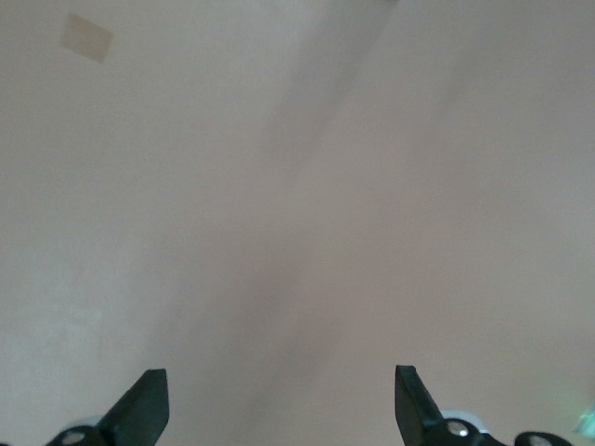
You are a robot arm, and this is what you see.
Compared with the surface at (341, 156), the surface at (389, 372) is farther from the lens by 5.8cm.
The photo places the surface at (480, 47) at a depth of 32.0cm.
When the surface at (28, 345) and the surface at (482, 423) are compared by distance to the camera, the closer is the surface at (28, 345).
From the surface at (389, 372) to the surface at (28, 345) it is 32.4cm.
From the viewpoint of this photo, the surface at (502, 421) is 42.2cm away.
